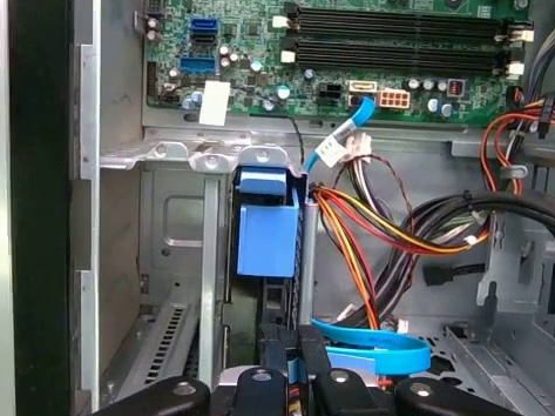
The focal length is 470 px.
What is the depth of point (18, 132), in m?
0.149
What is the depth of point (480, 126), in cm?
30.7
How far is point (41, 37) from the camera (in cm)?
14.5
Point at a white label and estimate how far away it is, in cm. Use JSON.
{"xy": [216, 96], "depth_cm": 24.4}
